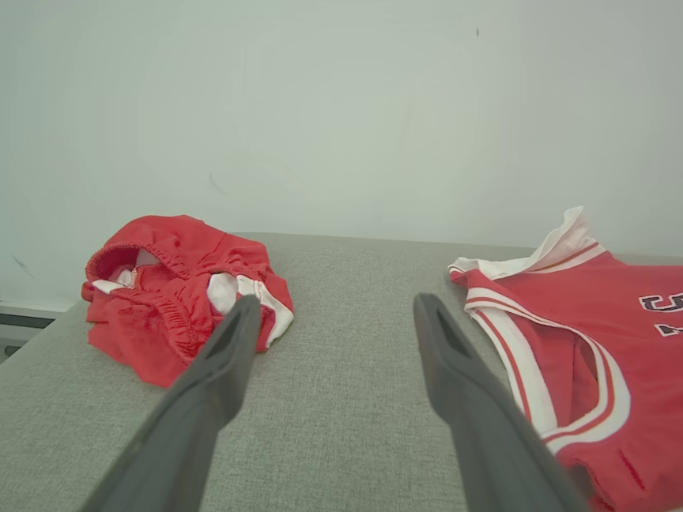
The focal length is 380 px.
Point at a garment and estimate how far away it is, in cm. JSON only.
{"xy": [171, 272], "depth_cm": 33.5}
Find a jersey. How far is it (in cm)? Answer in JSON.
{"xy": [669, 360], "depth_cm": 25.0}
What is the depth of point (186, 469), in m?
0.068
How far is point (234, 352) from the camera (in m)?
0.088
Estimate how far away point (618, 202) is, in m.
0.585
